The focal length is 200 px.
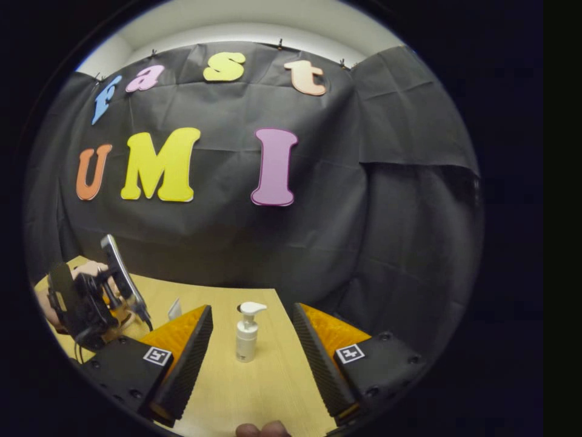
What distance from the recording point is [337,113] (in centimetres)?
82.5

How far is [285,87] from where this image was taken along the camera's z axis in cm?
73.8

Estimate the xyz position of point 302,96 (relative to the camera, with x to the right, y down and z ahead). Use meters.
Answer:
(0.088, -0.659, 0.754)

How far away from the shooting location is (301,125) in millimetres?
719

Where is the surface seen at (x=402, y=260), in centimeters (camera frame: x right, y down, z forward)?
(46.8, 18.6, 67.9)

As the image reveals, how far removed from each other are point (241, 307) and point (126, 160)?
2.610 ft

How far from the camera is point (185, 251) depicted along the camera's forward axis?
0.619m

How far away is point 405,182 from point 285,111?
24.04 inches

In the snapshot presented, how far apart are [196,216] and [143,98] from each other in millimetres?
749

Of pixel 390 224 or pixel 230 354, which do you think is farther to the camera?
pixel 390 224

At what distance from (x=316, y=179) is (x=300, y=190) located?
9.3 centimetres

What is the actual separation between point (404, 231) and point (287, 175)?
0.537 m

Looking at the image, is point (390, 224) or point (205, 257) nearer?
point (205, 257)

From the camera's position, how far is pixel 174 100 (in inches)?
23.39

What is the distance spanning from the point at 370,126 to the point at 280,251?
0.854 m

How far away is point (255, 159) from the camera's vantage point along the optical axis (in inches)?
25.30

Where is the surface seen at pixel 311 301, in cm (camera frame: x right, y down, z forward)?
(10.8, 41.8, 79.1)

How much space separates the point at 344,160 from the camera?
82.8 centimetres

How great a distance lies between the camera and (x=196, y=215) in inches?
23.97

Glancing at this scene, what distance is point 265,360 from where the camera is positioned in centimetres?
31.8
